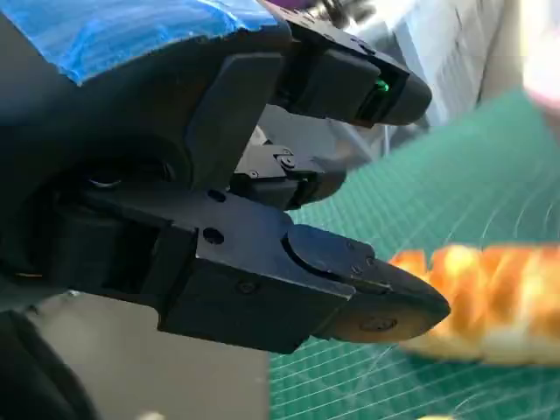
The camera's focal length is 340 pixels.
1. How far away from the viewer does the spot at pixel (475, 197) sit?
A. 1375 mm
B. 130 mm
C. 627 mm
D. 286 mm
D. 286 mm
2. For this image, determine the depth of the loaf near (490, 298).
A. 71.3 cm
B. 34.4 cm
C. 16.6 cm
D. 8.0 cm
C. 16.6 cm
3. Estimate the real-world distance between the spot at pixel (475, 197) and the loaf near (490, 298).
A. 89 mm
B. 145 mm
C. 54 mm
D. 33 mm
B. 145 mm
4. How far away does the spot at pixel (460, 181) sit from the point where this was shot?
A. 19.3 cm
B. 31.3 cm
B. 31.3 cm
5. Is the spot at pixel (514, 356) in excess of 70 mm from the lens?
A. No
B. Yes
B. Yes
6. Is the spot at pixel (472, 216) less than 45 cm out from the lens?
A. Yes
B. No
A. Yes
